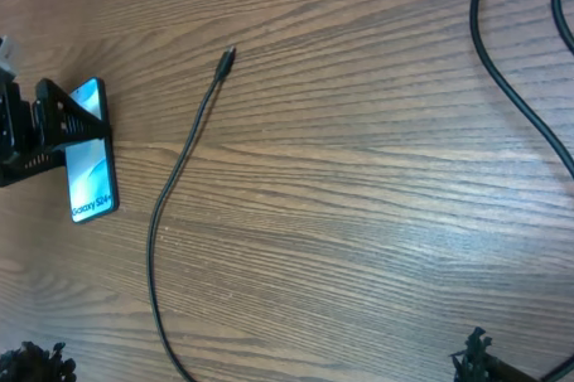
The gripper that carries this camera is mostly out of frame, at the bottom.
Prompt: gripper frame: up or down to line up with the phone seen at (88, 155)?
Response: down

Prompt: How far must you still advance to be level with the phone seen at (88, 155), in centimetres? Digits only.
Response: 37.2

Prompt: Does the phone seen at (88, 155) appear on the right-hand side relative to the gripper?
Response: No.

